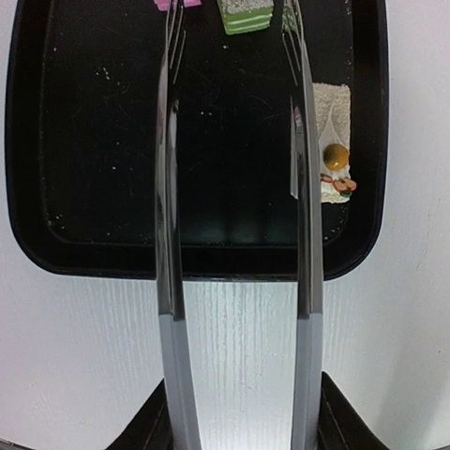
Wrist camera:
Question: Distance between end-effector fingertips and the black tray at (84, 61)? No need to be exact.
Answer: 21 cm

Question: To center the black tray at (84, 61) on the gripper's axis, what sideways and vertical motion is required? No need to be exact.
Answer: 11 cm left / 11 cm up

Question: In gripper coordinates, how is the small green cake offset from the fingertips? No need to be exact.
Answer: 0 cm left / 12 cm up / 13 cm forward

